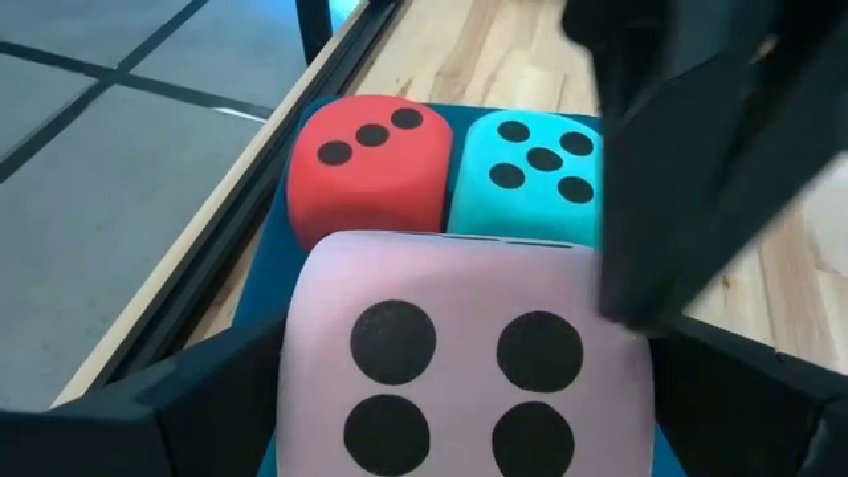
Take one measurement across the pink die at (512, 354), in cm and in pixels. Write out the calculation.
Actual size ~ 7.3 cm
Endpoints: (282, 354), (648, 354)
Apparent size = 648 - 282 = 366 px
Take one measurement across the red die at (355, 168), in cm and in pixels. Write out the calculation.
Actual size ~ 8.0 cm
Endpoints: (287, 178), (449, 156)
Apparent size = sqrt((449 - 287)**2 + (178 - 156)**2) = 163 px
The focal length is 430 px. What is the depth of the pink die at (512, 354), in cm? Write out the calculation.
Distance from the camera = focal length * actual size / apparent size = 430 * 7.3 / 366 = 8.6 cm
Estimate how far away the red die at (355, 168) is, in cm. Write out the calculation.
Distance from the camera = focal length * actual size / apparent size = 430 * 8.0 / 163 = 21.1 cm
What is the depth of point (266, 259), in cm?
20.0
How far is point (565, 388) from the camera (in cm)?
8.2
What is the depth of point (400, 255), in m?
0.09
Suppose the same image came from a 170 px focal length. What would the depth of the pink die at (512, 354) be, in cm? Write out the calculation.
Distance from the camera = focal length * actual size / apparent size = 170 * 7.3 / 366 = 3.4 cm
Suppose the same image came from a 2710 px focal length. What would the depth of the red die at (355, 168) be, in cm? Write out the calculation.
Distance from the camera = focal length * actual size / apparent size = 2710 * 8.0 / 163 = 133.0 cm
